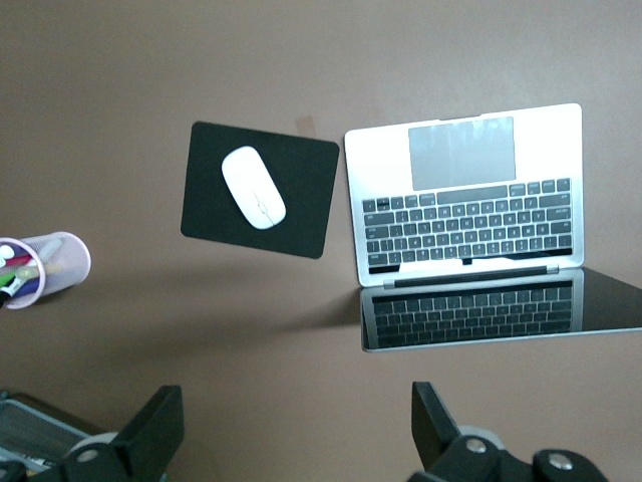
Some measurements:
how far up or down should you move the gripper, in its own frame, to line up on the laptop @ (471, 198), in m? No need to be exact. 0.09 up
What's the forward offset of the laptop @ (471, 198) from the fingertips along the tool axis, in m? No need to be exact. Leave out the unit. 0.36
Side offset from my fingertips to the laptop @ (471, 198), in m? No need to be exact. 0.20 to the right
